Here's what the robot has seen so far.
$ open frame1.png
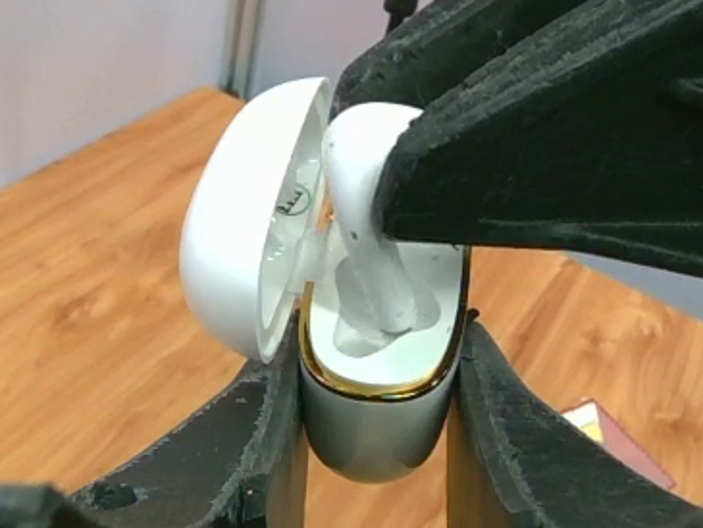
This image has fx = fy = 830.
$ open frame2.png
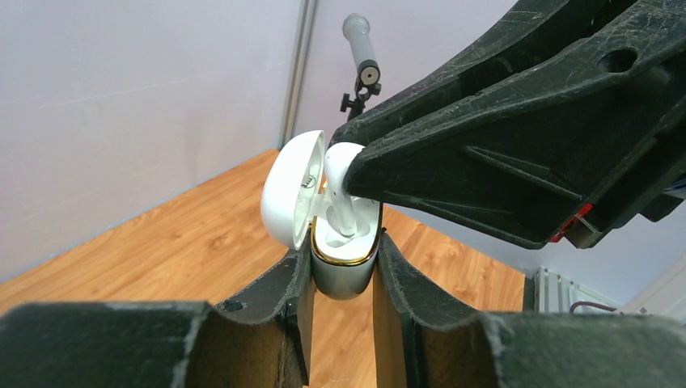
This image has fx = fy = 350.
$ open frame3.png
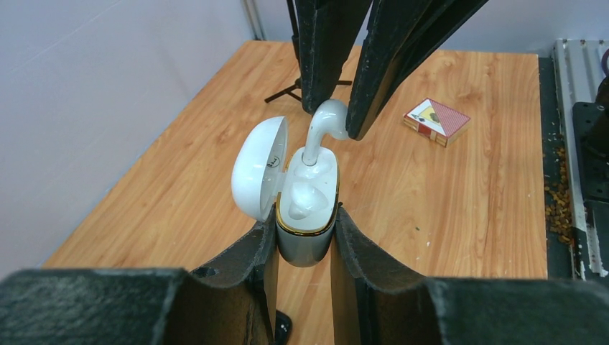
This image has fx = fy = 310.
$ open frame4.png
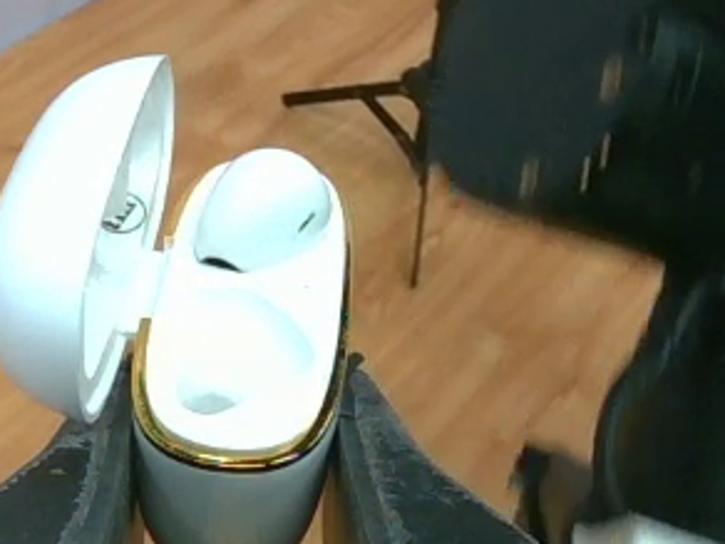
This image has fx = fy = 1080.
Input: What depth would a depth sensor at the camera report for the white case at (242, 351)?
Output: Around 11.6 cm.
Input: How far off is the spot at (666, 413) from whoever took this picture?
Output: Close to 23.6 cm.
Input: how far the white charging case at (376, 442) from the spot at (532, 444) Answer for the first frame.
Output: Just about 2.6 cm.
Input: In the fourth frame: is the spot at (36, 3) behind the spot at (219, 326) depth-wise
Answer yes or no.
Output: yes
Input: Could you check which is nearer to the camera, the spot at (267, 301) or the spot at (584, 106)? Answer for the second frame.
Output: That's the spot at (267, 301).
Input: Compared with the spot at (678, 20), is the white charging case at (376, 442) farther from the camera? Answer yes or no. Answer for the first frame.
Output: yes
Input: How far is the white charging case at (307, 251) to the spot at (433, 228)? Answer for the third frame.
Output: About 36.4 cm apart.
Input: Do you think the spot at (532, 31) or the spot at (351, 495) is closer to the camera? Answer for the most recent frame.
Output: The spot at (351, 495) is closer.
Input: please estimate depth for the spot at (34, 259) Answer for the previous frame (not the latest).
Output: Estimated at 49.4 cm.
